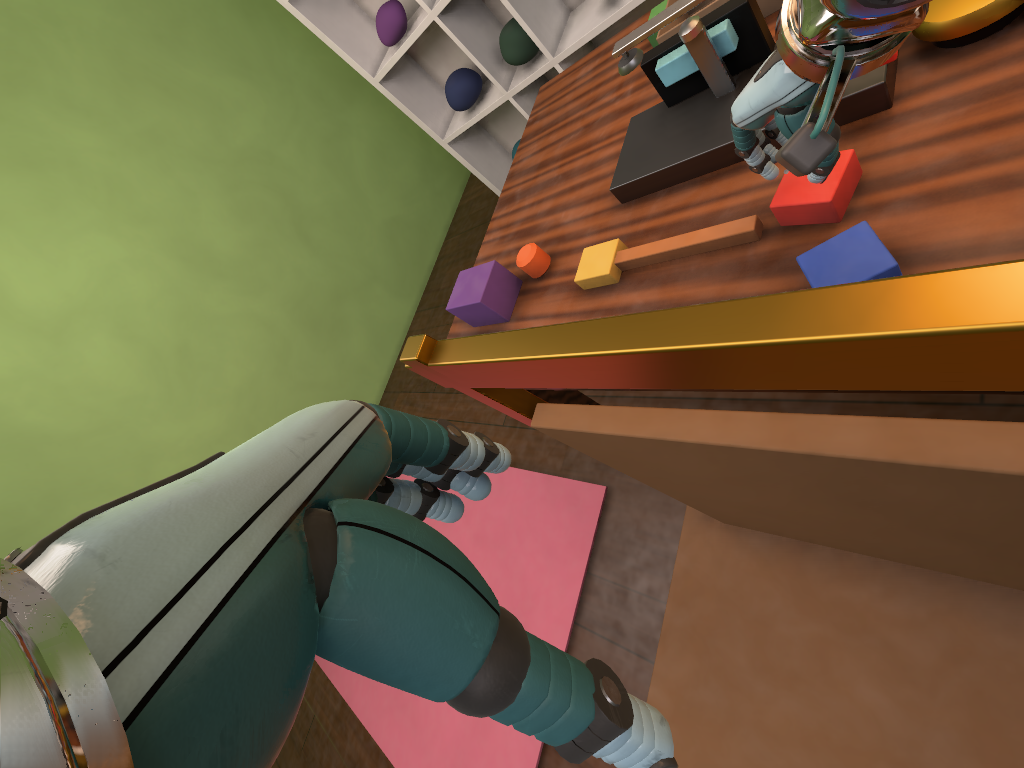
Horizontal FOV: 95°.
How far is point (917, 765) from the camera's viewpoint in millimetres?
390

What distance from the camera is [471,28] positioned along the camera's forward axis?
1769mm

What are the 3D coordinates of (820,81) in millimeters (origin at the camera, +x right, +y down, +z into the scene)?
(173, -169, 262)

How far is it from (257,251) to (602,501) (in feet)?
6.661

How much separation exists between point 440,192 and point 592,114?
7.881 ft

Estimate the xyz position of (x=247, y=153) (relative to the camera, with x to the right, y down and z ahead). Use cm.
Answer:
(-127.5, -111.1, 225.8)

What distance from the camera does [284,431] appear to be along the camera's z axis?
0.092 m

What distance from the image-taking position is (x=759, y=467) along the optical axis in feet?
0.859

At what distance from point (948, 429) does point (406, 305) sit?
9.140 ft

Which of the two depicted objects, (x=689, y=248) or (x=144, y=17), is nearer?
(x=689, y=248)

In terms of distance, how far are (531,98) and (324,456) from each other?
88.24 inches

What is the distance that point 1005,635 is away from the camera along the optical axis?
384mm

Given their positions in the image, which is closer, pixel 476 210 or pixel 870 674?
pixel 870 674

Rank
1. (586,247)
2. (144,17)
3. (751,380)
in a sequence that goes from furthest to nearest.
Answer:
(144,17), (586,247), (751,380)

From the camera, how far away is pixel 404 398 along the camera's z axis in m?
2.489

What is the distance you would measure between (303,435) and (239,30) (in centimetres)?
301.4

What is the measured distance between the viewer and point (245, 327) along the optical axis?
225.1 centimetres

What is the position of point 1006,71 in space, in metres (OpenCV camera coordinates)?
(0.368, -0.232, 0.348)

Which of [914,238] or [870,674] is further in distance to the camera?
[870,674]

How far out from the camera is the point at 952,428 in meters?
0.181

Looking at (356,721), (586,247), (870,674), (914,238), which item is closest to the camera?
(914,238)

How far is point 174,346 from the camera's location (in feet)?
6.792

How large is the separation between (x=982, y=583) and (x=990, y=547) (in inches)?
7.83
